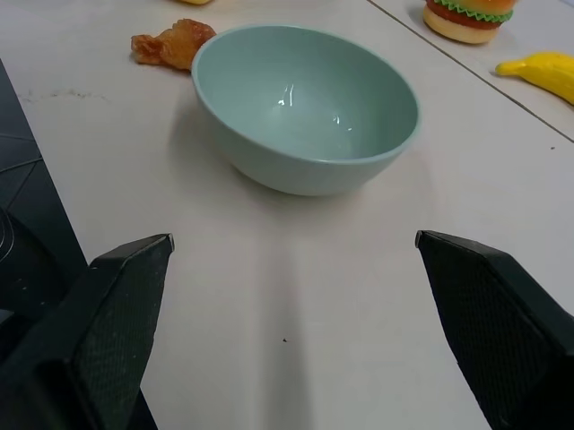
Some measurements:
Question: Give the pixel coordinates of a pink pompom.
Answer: not in view

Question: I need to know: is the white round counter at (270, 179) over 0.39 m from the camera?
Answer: not in this picture

